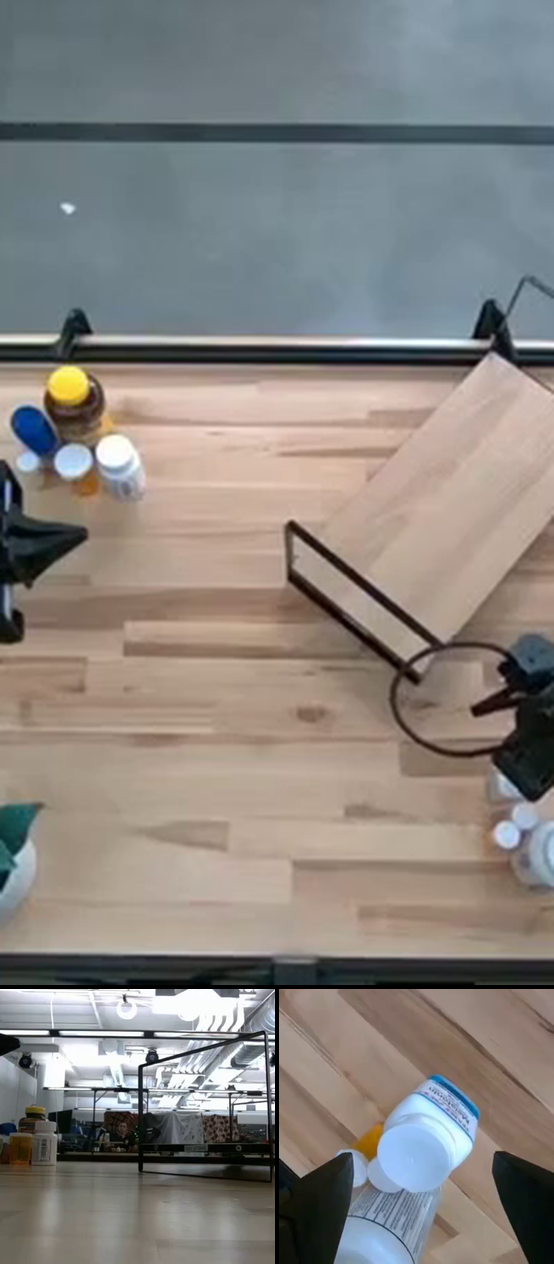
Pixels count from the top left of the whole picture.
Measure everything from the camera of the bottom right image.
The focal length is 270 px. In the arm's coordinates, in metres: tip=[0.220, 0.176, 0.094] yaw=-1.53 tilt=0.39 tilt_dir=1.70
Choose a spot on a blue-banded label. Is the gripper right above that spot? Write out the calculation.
Blue-banded label: at (448, 1104)
Where the gripper would land: (438, 1143)
Gap right in the picture ≈ -0.002 m
Gap up in the picture ≈ 0.012 m
Picture right, in the arm's axes = (cos(yaw), sin(yaw)) = (cos(-1.53), sin(-1.53)) = (0.041, -0.999)
Picture up, in the arm's axes = (-sin(yaw), cos(yaw)) = (0.999, 0.041)
Move = gap right × picture right + gap up × picture up = -0.002 × (0.041, -0.999) + 0.012 × (0.999, 0.041) = (0.012, 0.002) m
Target = tip + move = (0.220, 0.176) + (0.012, 0.002) = (0.232, 0.178) m
Length of the move = √(0.012² + 0.002²) = 0.012 m
Lined up (within 0.02 m)? 0.012 < 0.02, so yes
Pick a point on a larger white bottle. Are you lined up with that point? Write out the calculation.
Larger white bottle: at (384, 1214)
Where the gripper would land: (438, 1143)
Gap right in the picture ≈ -0.032 m
Gap up in the picture ≈ -0.057 m
Picture right, in the arm's axes = (cos(yaw), sin(yaw)) = (cos(-1.53), sin(-1.53)) = (0.041, -0.999)
Picture up, in the arm's axes = (-sin(yaw), cos(yaw)) = (0.999, 0.041)
Move = gap right × picture right + gap up × picture up = -0.032 × (0.041, -0.999) + (-0.057) × (0.999, 0.041) = (-0.058, 0.030) m
Target = tip + move = (0.220, 0.176) + (-0.058, 0.030) = (0.162, 0.206) m
Length of the move = √((-0.058)² + 0.030²) = 0.065 m
Lined up (within 0.02 m)? 0.065 ≥ 0.02, so no
